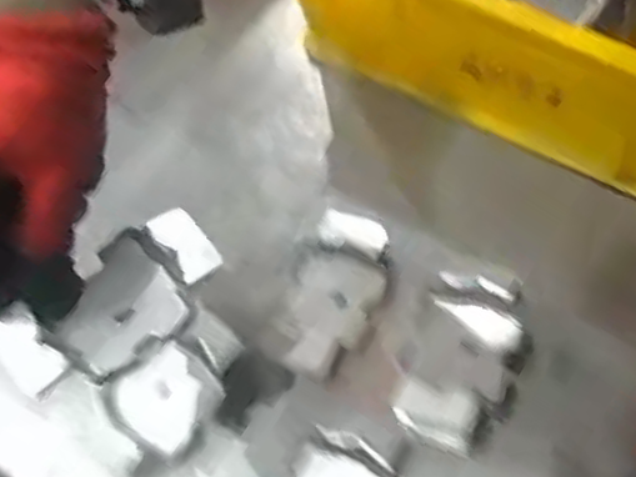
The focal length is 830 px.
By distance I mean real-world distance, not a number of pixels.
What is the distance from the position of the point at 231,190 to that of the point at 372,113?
0.102 m

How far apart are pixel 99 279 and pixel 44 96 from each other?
0.082 m

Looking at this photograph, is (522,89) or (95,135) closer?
(95,135)

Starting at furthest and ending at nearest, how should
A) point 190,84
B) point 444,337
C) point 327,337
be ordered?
point 190,84
point 327,337
point 444,337

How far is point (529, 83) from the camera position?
0.452 m

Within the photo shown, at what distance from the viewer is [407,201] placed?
49.3 cm

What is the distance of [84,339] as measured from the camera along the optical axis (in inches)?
14.55

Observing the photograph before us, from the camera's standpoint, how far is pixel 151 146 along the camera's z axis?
1.763ft

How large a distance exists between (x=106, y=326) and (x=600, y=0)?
0.334 m

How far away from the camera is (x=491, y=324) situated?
416 millimetres

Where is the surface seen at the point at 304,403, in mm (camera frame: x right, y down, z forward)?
(-5, 88, 456)

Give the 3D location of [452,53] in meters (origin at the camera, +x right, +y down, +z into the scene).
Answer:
(0.078, -0.108, 0.467)

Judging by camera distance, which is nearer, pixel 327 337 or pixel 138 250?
pixel 138 250

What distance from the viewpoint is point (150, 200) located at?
52.9cm

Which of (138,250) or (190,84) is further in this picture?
(190,84)

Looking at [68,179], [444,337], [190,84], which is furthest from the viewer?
[190,84]

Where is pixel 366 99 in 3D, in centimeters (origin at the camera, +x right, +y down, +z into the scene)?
(3.2, -9.1, 53.2)

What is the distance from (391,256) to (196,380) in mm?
125

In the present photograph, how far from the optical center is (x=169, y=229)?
0.368 meters

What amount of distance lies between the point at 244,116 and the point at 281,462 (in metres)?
0.228

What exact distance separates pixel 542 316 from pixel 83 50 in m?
0.276

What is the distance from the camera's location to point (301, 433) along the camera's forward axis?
1.478 ft

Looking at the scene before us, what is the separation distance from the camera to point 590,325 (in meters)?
0.451
